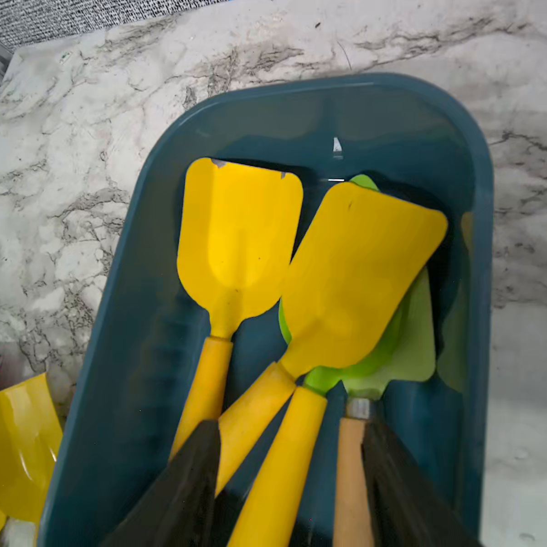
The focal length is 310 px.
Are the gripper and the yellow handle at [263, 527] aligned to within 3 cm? no
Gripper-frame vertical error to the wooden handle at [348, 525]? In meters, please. down by 0.059 m
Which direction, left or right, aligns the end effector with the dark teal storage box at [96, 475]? left
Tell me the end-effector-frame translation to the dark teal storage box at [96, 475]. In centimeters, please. left by 9.1 cm, down by 5.8 cm, forward by 2.3 cm
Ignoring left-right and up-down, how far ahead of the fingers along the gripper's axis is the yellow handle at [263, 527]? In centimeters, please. 0.9 cm
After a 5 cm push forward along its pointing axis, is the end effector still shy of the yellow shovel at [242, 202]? yes
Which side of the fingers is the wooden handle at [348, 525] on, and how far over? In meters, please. right by 0.024 m
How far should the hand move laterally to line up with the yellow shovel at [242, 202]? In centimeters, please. left by 2.9 cm
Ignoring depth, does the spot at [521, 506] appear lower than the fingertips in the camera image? yes
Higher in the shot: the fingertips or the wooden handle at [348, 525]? the fingertips
